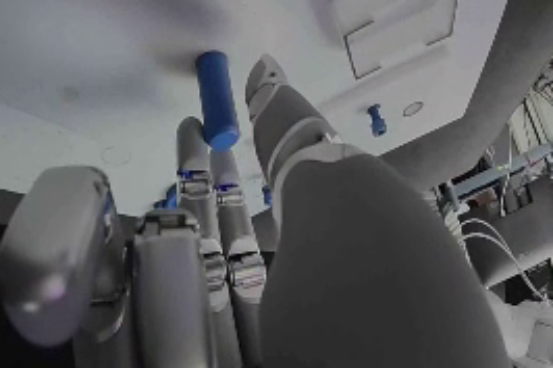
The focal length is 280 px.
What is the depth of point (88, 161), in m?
0.174
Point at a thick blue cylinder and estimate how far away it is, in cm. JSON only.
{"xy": [213, 69], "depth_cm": 12.5}
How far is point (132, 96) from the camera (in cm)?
14.0
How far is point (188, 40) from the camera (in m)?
0.125
